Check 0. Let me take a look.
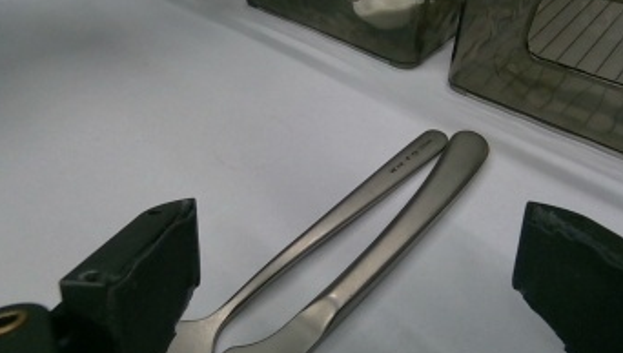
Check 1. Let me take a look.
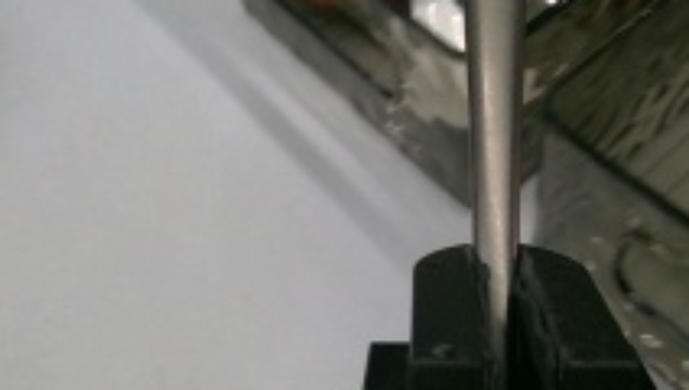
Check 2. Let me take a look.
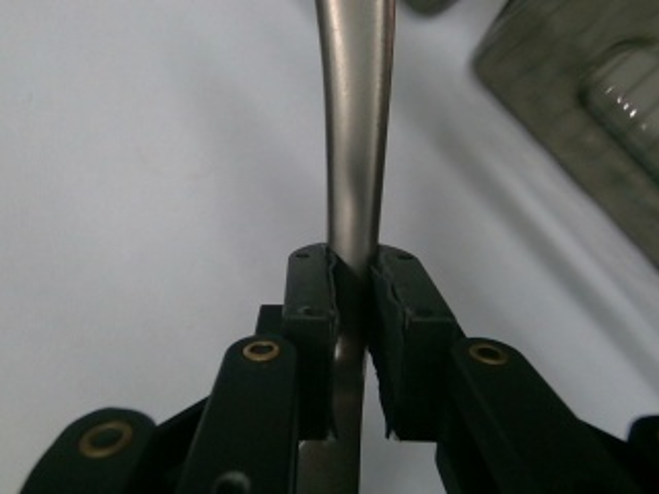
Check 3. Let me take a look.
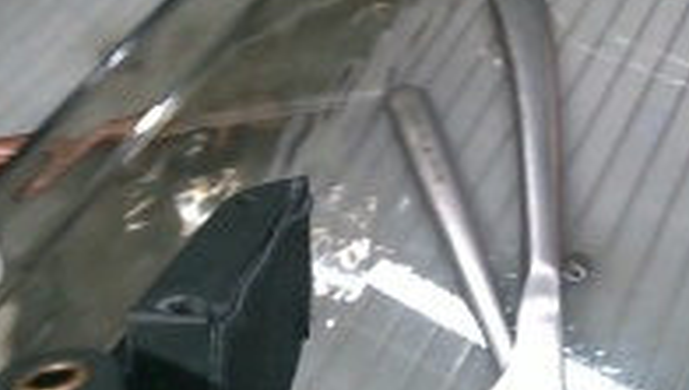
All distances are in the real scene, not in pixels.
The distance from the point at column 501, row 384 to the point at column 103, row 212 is 10.0 centimeters.
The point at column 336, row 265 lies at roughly 21.0 centimeters from the camera.
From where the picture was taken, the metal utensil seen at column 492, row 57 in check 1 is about 8.7 centimeters away.
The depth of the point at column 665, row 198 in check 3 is 20.2 centimeters.
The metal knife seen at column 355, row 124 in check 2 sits 8.3 centimeters from the camera.
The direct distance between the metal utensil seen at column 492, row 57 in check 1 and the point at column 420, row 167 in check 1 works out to 16.6 centimeters.
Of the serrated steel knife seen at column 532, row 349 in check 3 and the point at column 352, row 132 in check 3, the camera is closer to the serrated steel knife seen at column 532, row 349 in check 3.
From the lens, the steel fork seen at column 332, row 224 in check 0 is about 15.6 centimeters away.
